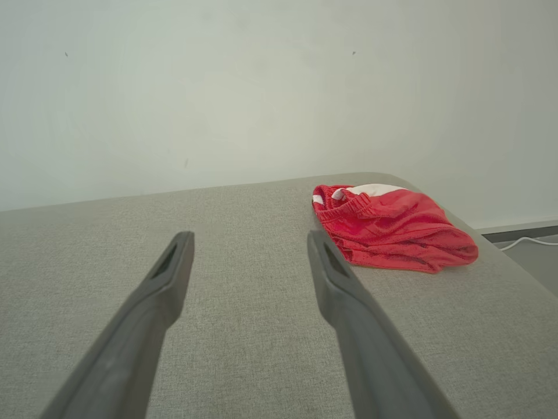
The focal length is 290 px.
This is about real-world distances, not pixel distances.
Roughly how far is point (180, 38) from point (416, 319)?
0.57 m

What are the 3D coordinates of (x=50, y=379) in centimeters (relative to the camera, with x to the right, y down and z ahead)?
(-18.0, 13.5, 20.8)

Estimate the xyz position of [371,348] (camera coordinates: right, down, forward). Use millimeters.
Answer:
(21, 32, 68)

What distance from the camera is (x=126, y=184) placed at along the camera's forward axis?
0.63 metres

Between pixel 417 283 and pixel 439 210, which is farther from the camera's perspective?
pixel 439 210

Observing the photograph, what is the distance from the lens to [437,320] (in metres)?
0.26

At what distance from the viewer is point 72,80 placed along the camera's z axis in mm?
516

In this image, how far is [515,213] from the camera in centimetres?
82.8

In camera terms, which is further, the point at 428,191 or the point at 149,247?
the point at 428,191

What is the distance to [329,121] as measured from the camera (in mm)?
628

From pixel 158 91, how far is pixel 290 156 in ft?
1.00

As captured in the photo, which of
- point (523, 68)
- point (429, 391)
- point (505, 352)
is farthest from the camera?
point (523, 68)

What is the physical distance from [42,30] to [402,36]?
0.68 meters

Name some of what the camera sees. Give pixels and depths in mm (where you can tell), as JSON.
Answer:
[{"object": "white cable", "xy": [557, 244]}, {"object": "smaller bunched garment", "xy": [391, 227], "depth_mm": 312}]

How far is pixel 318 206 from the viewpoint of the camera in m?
0.37

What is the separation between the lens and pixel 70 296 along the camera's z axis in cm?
27.0

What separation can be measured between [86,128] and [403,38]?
668 millimetres

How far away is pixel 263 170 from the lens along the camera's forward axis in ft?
2.17
